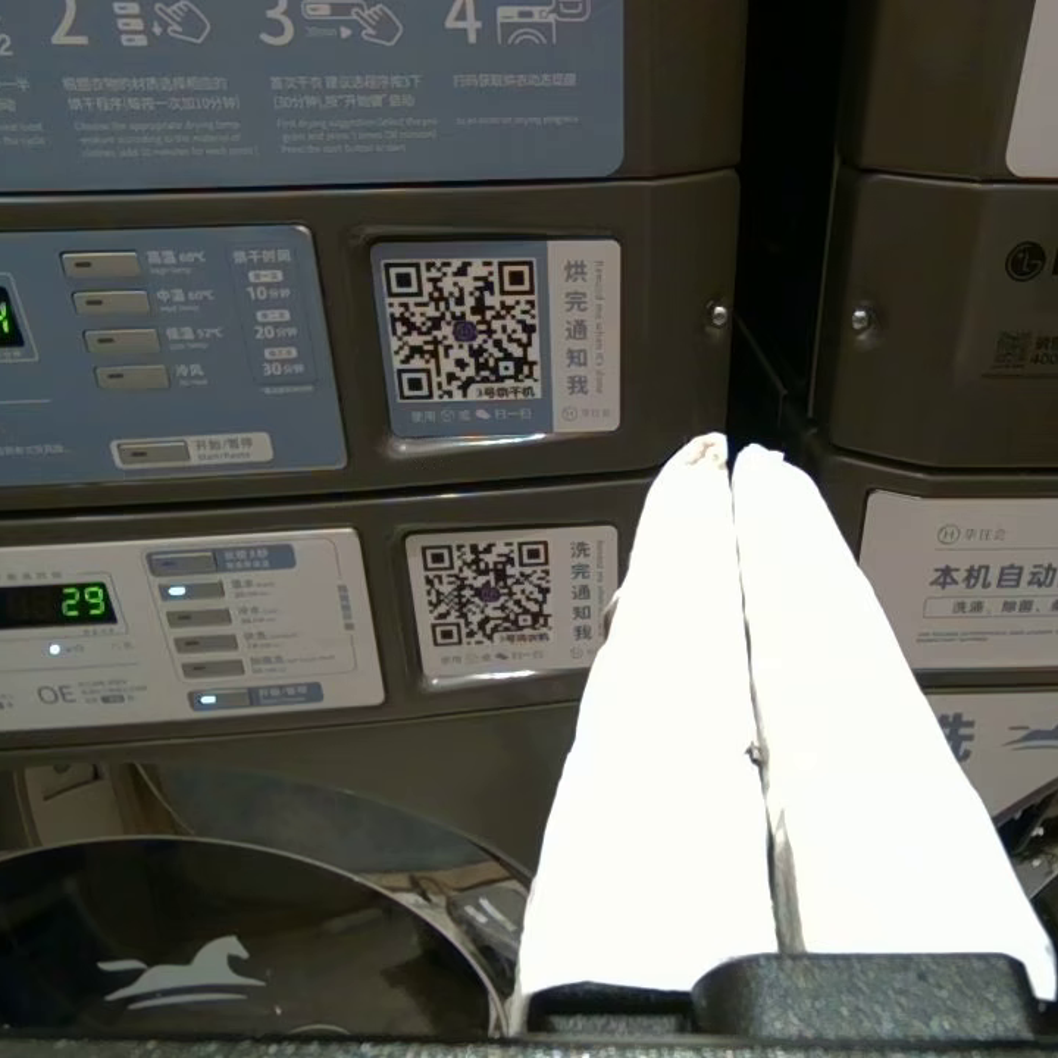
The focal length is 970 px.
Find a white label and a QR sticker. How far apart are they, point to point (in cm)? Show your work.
White label: at (1023, 582), depth ≈ 49.3 cm
QR sticker: at (460, 299), depth ≈ 39.8 cm
Gap across the image ≈ 29.6 cm
Depth gap = 49.3 − 39.8 = 9.5 cm
Total distance = √(gap across the image² + depth gap²) = √(29.6² + 9.5²) = 31.1 cm
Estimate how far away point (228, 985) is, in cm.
61.8
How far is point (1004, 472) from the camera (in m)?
0.461
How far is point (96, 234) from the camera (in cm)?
36.2
